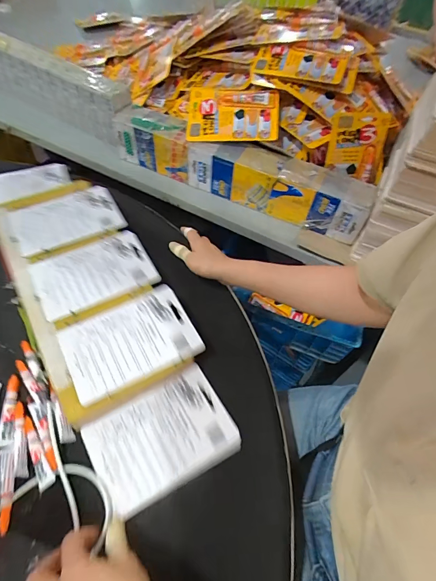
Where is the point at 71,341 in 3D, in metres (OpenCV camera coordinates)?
(-0.192, 0.067, 0.445)

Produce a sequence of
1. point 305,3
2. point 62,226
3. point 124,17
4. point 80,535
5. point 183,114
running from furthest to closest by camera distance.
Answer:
point 305,3, point 124,17, point 183,114, point 62,226, point 80,535

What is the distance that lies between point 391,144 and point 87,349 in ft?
2.57

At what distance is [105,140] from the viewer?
76.0 centimetres

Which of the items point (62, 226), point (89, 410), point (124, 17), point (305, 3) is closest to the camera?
point (89, 410)

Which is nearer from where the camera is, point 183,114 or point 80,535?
point 80,535

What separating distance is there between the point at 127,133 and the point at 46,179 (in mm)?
196

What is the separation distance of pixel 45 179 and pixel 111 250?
0.960ft

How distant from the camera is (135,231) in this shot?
57.0cm

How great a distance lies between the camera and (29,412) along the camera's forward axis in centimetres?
42.2

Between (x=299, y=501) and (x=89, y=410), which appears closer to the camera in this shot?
(x=89, y=410)

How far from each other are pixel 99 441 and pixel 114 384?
6.7 cm

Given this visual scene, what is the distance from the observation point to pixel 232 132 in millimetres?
640

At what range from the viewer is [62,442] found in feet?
1.32

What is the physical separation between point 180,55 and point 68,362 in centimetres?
77.9

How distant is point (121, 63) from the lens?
97.4 centimetres

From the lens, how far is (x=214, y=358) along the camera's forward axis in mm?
472

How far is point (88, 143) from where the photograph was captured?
0.79 m

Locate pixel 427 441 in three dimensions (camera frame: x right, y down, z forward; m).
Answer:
(0.130, 0.094, 0.210)

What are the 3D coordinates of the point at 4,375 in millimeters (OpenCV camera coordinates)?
(-284, 113, 452)

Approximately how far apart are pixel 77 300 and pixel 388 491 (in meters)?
0.42

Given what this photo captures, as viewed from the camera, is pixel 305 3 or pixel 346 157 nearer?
pixel 346 157

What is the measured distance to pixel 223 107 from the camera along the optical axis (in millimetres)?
658
